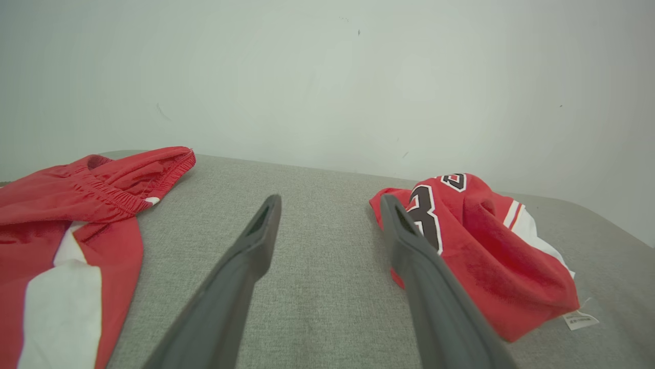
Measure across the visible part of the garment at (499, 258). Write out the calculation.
Physical size ~ 15.6 cm
Edge pixels: (417, 184), (561, 314)
Apparent size = sqrt((561 - 417)**2 + (314 - 184)**2) = 194 px
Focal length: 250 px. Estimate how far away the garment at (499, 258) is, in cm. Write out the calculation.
Distance from the camera = focal length * physical size / apparent size = 250 * 15.6 / 194 = 20.1 cm
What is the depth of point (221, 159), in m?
0.416
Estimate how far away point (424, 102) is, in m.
0.576
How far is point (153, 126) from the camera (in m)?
0.537
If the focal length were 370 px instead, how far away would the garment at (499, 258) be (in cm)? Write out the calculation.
Distance from the camera = focal length * physical size / apparent size = 370 * 15.6 / 194 = 29.8 cm
